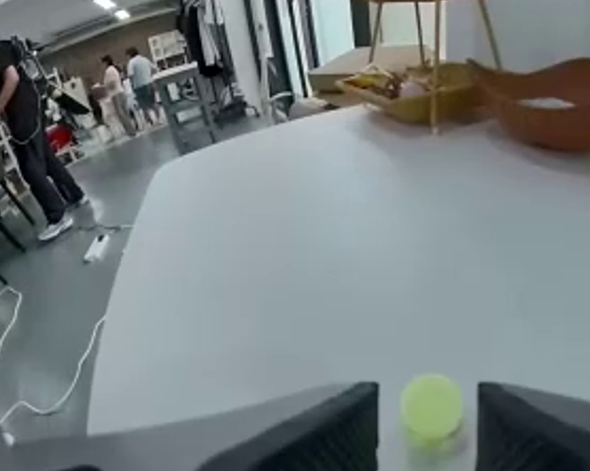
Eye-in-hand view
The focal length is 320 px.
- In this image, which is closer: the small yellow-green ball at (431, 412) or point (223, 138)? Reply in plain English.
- The small yellow-green ball at (431, 412) is nearer the lens.
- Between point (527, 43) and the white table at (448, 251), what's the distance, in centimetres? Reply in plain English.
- My estimate is 54.5 centimeters.
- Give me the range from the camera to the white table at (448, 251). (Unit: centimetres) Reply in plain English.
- 20.4 centimeters.
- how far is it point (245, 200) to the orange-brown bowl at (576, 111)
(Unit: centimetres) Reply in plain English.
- About 34.0 centimeters, straight-line.
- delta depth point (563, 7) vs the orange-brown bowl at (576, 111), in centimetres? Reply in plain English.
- By about 14.1 centimeters.
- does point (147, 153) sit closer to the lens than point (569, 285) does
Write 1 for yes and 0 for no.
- 0
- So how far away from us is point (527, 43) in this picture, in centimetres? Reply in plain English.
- 43.7 centimeters from the camera.
